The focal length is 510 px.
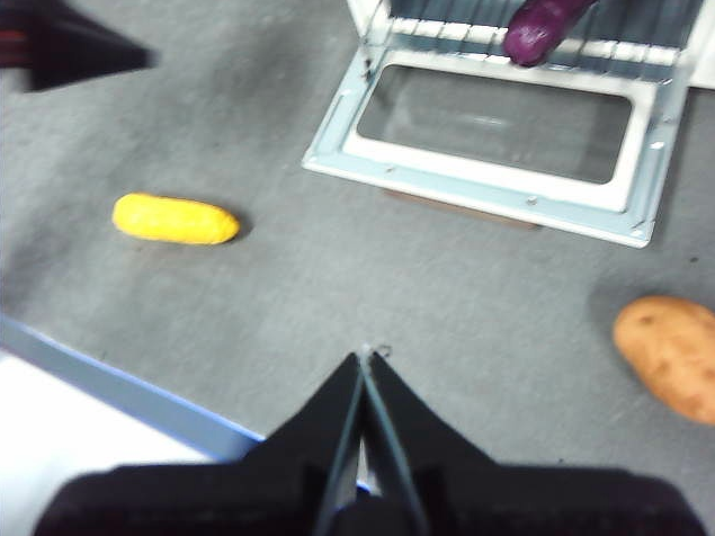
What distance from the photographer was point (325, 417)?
0.310ft

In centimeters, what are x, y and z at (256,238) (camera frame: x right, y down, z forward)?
(-10.0, -3.0, 50.4)

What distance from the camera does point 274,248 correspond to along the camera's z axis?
1.623 feet

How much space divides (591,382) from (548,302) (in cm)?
6.8

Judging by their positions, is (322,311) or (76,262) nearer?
(322,311)

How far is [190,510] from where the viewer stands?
2.08 inches

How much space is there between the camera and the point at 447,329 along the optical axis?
0.423m

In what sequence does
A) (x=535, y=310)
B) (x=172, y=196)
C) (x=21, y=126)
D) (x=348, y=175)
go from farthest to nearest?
(x=21, y=126) → (x=172, y=196) → (x=348, y=175) → (x=535, y=310)

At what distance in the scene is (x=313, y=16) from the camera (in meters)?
0.588

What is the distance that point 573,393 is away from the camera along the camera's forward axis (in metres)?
0.382

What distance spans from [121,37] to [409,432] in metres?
0.318

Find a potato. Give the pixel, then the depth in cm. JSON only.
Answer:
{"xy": [671, 356], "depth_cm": 32.5}

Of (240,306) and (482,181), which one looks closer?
(482,181)

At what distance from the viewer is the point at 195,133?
57.2cm

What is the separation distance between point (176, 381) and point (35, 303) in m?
0.201

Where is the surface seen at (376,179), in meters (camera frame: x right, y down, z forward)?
(0.017, -0.076, 0.437)

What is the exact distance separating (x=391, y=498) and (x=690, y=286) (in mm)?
392

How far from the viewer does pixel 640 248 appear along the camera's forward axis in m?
0.407
